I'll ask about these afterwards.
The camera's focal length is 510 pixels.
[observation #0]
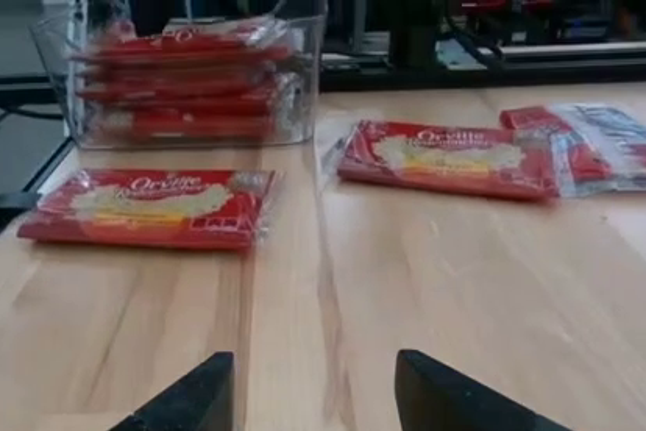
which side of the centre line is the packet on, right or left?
left

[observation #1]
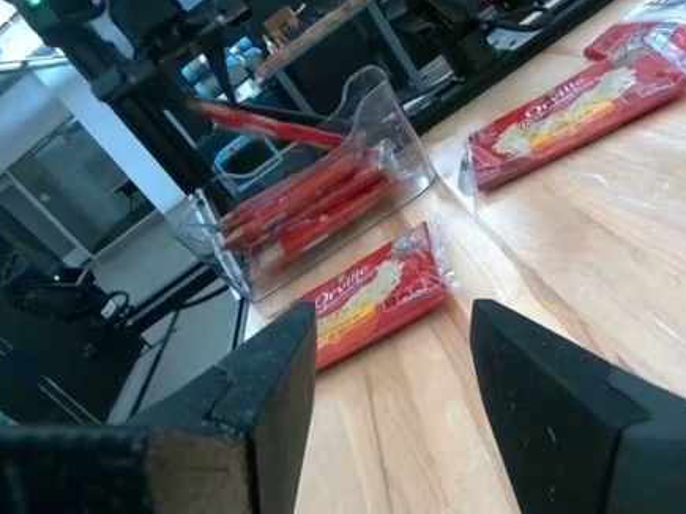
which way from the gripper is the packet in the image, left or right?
right

